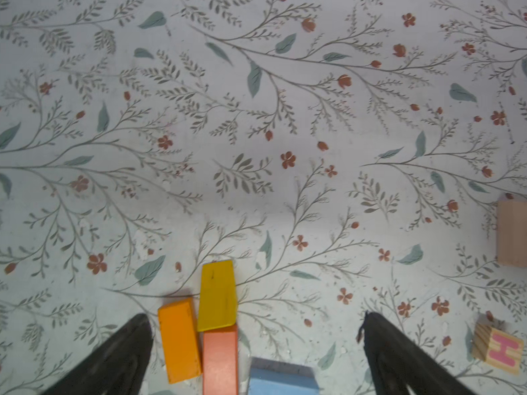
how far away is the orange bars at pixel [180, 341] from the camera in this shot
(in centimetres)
About 19 cm.
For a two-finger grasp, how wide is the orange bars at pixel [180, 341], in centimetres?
About 3 cm.
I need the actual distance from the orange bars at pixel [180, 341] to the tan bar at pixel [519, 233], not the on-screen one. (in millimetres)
It comes to 326 mm.
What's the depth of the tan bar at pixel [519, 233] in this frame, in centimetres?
The tan bar at pixel [519, 233] sits about 21 cm away.
